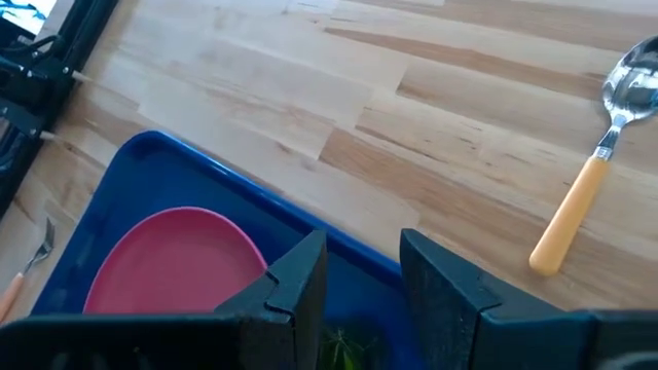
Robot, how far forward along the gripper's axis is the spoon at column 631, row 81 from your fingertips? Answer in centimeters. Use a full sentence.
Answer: In the gripper's forward direction, the gap from the tips to the spoon at column 631, row 81 measures 16.3 cm.
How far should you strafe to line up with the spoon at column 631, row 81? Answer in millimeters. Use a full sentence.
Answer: Measured left/right from the fingertips, the spoon at column 631, row 81 sits 209 mm right.
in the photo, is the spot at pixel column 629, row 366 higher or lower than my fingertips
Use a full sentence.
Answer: The spot at pixel column 629, row 366 is lower in the photo.
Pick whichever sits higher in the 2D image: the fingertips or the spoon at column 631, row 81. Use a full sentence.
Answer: The spoon at column 631, row 81 is higher in the 2D image.
